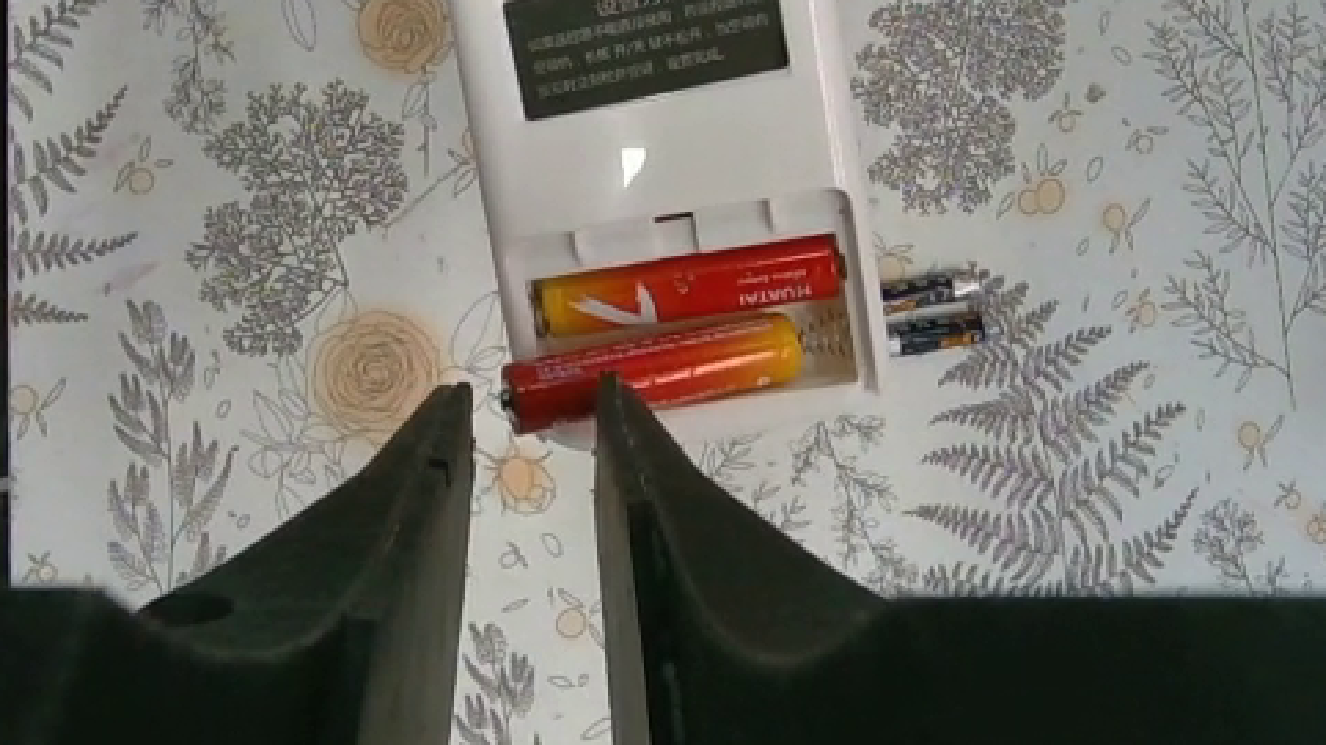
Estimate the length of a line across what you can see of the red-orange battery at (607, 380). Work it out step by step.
Physical span ≈ 4.2 cm
Edges: (503, 399), (798, 346)
Span in pixels = √((798 − 503)² + (399 − 346)²) = 300 px
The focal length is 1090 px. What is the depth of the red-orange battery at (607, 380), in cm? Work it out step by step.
Depth = focal length × physical span / span in pixels = 1090 × 4.2 / 300 = 15.3 cm
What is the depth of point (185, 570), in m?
0.323
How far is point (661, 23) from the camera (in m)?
0.149
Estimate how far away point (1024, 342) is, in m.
0.350
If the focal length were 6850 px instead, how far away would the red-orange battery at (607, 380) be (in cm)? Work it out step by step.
Depth = focal length × physical span / span in pixels = 6850 × 4.2 / 300 = 95.9 cm
